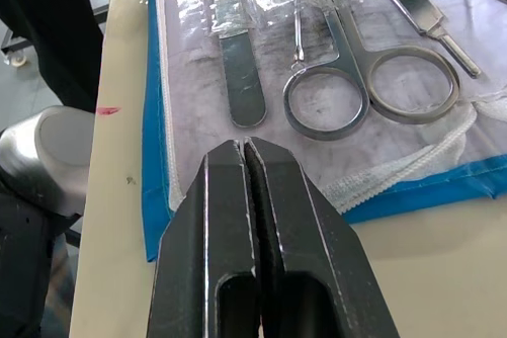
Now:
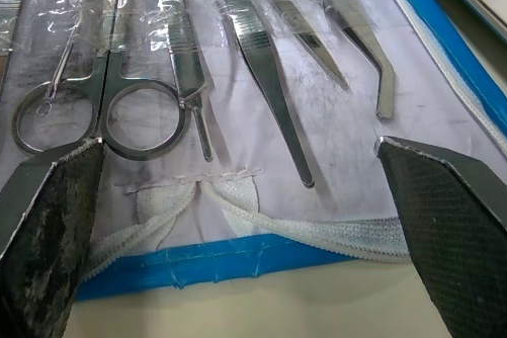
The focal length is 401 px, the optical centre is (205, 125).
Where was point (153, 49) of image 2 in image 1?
out of view
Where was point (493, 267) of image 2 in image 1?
on the gripper
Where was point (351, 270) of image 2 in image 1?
out of view
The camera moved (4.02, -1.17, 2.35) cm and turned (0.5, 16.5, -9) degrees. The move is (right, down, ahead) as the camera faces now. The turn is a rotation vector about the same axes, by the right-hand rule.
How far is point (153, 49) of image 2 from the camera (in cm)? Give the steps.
Match in image 1: out of view, so can't triangulate
Depth by eye ≈ 12.9 cm
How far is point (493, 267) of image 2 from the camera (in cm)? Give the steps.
Match in image 1: it moves with the camera, so can't triangulate
Depth by eye ≈ 6.0 cm
